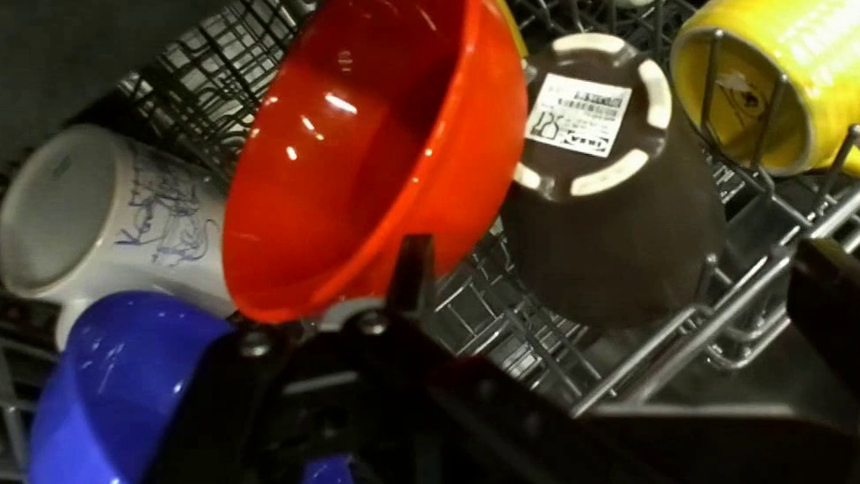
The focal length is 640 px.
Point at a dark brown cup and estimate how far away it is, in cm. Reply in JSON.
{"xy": [625, 251], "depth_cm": 22.3}
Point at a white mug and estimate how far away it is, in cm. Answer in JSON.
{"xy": [155, 218], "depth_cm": 27.6}
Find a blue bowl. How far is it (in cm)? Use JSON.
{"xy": [128, 391], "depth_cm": 20.8}
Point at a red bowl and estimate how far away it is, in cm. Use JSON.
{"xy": [370, 128], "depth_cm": 26.6}
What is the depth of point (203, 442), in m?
0.08
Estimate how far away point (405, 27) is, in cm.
25.1
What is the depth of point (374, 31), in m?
0.26
